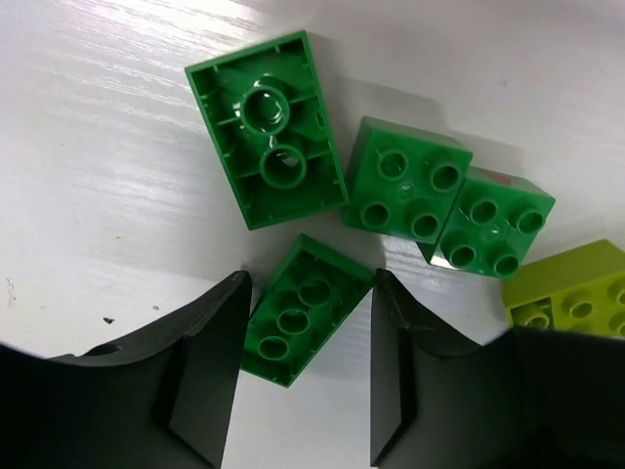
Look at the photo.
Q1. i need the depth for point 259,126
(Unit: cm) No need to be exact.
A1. 10cm

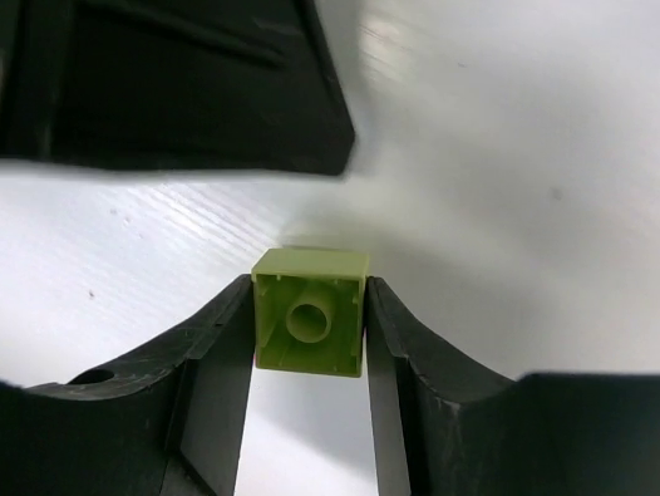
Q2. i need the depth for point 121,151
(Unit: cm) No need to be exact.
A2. 7cm

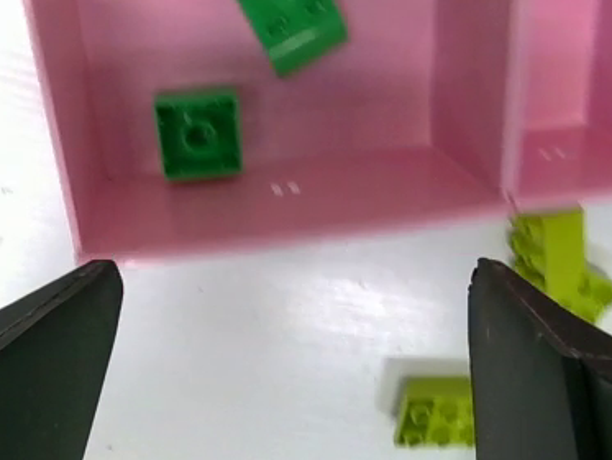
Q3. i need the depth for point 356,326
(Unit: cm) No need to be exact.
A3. 32cm

